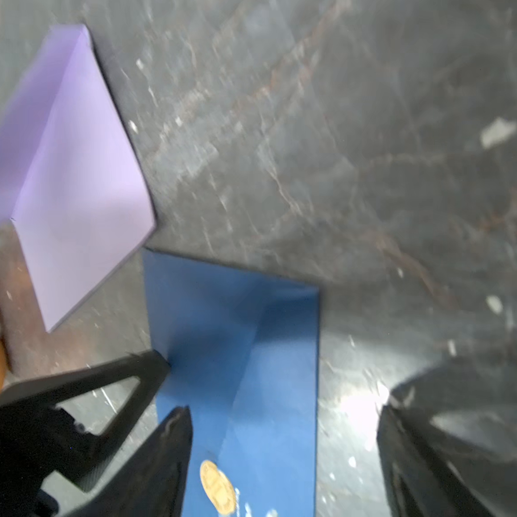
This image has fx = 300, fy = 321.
**Question:** In the wrist view, how should the gripper be shifted to sit in line with the purple sheet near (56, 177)?
A. 17 cm to the left, 4 cm down
B. 17 cm to the right, 4 cm down
C. 17 cm to the left, 4 cm up
D. 17 cm to the right, 4 cm up
**Answer:** C. 17 cm to the left, 4 cm up

**Question:** Closer to the TCP: the blue paper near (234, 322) or the gold sticker?
A. the gold sticker
B. the blue paper
**Answer:** B. the blue paper

**Question:** What depth does the camera see the purple sheet at?
A. 21 cm
B. 10 cm
**Answer:** A. 21 cm

